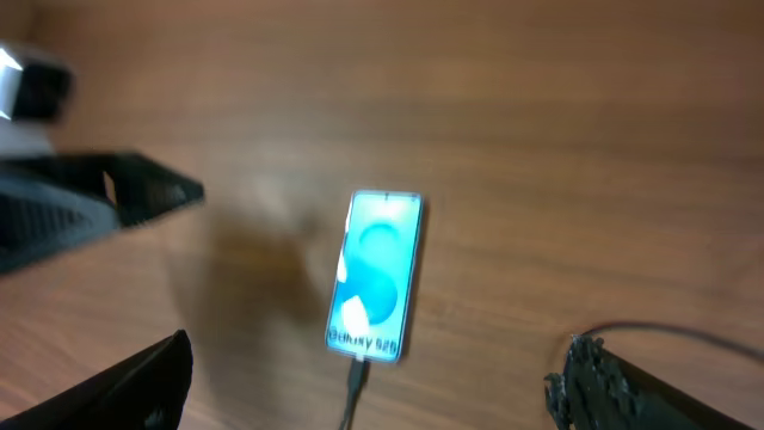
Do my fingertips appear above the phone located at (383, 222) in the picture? No.
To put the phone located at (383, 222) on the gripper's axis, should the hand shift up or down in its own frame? Down.
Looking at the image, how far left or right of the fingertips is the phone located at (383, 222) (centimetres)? 0.3 cm to the right.
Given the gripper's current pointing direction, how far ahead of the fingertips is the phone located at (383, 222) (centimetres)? 24.0 cm.
